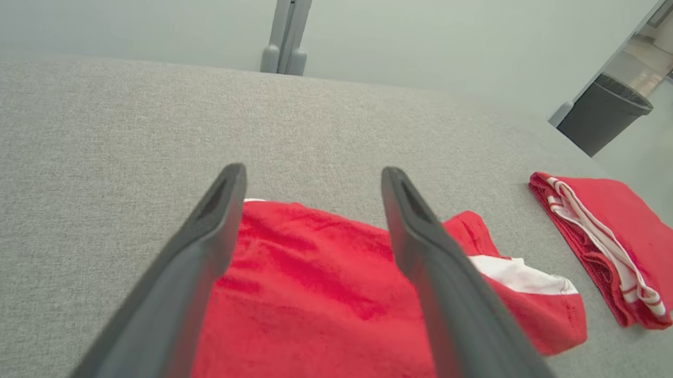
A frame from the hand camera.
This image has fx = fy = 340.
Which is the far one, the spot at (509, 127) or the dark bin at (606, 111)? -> The dark bin at (606, 111).
